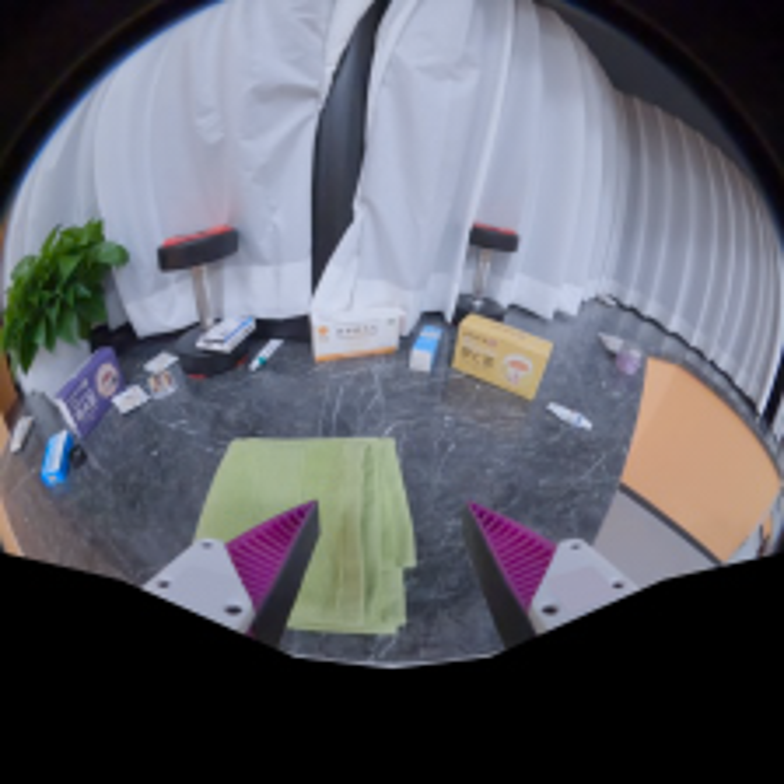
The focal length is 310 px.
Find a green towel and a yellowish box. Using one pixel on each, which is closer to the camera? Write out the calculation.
Green towel: pixel (351, 582), depth ~ 23.5 cm
Yellowish box: pixel (509, 358), depth ~ 51.5 cm
Comparison: 23.5 < 51.5
Answer: green towel
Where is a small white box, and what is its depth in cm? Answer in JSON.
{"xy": [365, 334], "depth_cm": 58.2}
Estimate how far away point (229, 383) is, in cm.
50.0
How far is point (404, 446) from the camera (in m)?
0.420
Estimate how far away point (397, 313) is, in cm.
59.4
